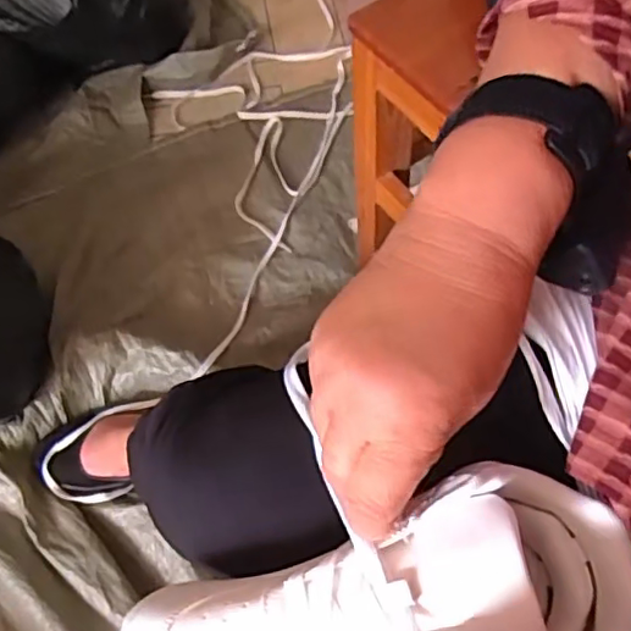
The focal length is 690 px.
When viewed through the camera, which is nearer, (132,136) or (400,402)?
(400,402)

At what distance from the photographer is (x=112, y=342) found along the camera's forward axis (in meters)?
0.860

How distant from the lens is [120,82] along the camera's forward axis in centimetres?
117.5

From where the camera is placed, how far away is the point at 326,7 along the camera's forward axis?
128.4 centimetres

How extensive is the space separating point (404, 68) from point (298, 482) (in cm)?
35.2

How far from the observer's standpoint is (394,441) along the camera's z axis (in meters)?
0.256

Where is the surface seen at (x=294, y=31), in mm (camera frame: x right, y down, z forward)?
(-39, -498, 1256)

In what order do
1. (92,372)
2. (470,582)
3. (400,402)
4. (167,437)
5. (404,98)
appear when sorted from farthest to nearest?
(92,372), (404,98), (167,437), (470,582), (400,402)

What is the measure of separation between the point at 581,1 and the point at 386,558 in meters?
0.251

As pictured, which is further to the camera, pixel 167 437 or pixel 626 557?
pixel 167 437

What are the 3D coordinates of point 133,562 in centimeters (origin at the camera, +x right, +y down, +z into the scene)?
(-20.7, 28.1, 76.7)

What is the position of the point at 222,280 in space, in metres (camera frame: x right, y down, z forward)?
(-0.132, -0.047, 0.977)

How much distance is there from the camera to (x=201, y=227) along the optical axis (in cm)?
102.1

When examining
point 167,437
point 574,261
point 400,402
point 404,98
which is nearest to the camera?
point 400,402

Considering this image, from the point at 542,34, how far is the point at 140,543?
66.5cm

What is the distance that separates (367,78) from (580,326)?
335 mm

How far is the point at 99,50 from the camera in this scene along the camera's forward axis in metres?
1.097

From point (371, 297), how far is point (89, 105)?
3.348ft

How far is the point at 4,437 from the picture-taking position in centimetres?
81.2

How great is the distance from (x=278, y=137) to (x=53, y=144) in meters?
0.364

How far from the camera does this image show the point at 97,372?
85.4cm

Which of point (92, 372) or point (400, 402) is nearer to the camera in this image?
point (400, 402)

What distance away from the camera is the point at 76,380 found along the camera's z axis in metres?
0.846
